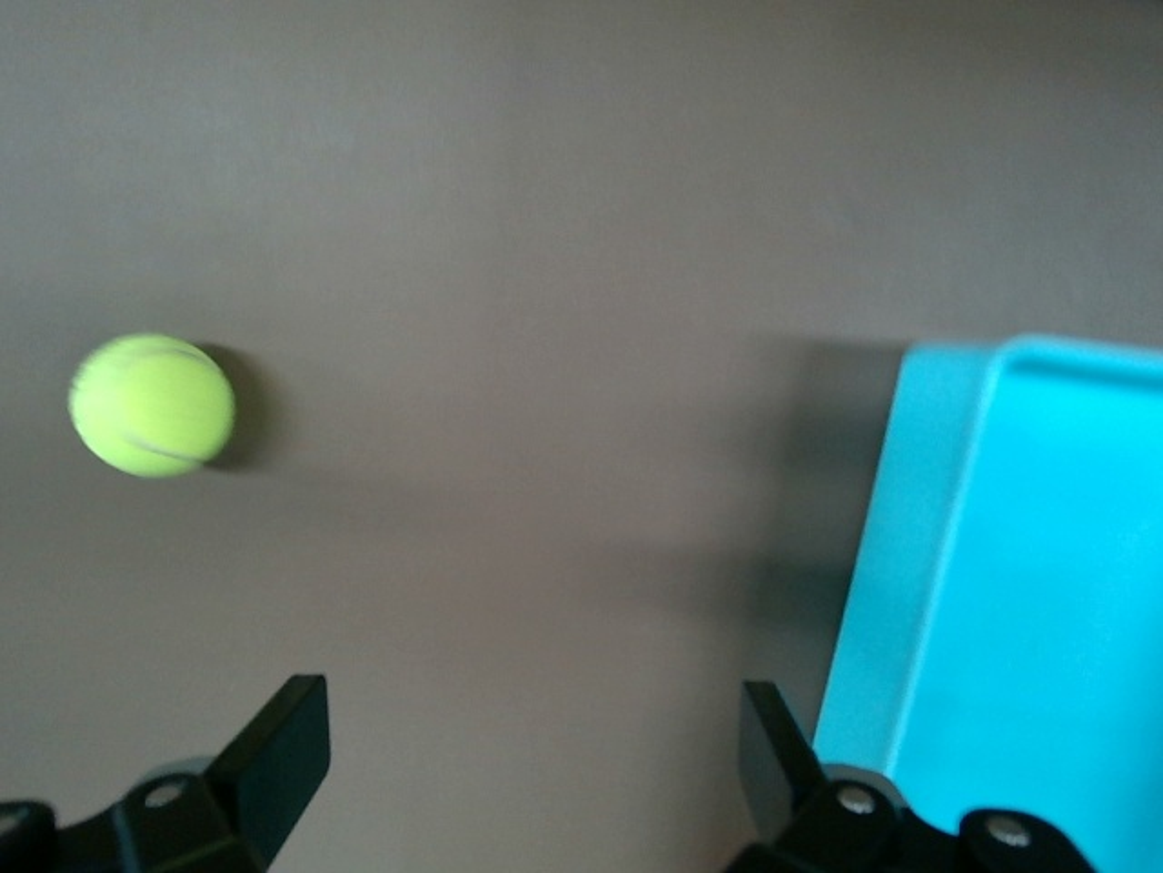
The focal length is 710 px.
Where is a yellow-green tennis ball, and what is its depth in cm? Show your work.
Position in the image: (151, 401)
Opposite edges: (151, 335), (151, 477)
Span in pixels = 477 − 335 = 142 px
Actual span ≈ 6.8 cm
Depth = focal length × actual span ÷ span in pixels = 710 × 6.8 ÷ 142 = 34.0 cm
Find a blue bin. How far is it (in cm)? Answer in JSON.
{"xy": [994, 681], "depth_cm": 40.9}
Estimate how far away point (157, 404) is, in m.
0.324
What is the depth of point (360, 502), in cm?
39.2
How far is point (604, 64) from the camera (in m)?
0.335
